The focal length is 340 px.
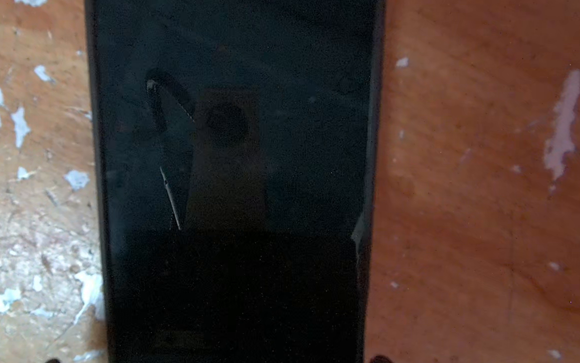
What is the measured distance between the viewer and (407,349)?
0.116 metres

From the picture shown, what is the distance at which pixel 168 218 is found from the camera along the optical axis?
0.091m

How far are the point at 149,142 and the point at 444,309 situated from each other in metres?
0.102

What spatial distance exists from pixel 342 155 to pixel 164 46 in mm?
56

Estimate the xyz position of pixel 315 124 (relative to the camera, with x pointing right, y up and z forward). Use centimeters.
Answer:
(0.6, 1.4, 9.5)

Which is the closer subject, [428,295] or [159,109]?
[159,109]

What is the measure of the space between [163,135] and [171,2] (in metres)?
0.032

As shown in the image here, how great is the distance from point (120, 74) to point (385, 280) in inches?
3.80

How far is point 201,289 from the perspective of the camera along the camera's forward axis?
95 millimetres

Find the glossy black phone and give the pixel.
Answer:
(231, 100)

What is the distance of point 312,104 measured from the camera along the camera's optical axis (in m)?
0.094

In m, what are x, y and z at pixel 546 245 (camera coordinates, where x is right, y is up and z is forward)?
(0.074, -0.018, 0.119)

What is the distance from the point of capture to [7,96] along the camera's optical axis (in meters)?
0.083

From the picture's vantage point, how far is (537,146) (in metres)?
0.114

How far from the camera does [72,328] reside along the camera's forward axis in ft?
0.310

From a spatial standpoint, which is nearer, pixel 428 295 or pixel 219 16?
pixel 219 16

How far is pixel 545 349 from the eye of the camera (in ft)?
0.407

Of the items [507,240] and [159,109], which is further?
[507,240]
